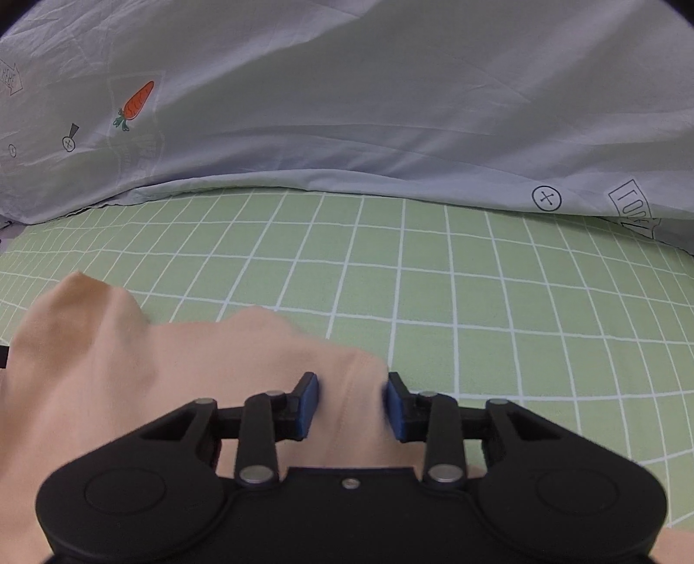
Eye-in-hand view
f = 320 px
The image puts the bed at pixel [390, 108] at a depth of 26 cm.
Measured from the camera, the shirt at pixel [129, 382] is 15 cm away.
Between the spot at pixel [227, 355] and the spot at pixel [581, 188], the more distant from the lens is the spot at pixel [581, 188].
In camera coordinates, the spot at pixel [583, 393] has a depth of 16 cm.
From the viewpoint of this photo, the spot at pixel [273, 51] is 22 cm away.
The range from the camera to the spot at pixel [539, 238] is 25 cm.
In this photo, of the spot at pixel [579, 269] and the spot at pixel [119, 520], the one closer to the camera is the spot at pixel [119, 520].
